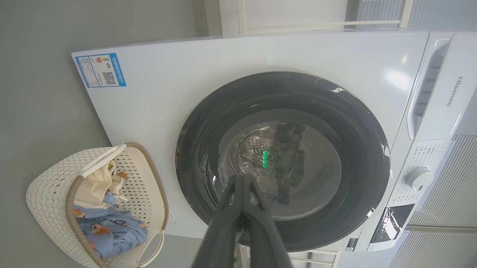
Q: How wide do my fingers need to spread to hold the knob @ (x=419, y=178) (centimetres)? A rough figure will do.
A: Around 5 centimetres across.
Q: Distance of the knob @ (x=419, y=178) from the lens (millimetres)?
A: It's roughly 423 millimetres from the lens.
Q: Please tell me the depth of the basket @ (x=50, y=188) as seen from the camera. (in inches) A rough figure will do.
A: Its depth is about 13 inches.
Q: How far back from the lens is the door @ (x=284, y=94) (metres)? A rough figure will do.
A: Estimated at 0.37 metres.
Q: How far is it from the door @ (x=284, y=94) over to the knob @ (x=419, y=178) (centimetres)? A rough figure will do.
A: Roughly 34 centimetres.
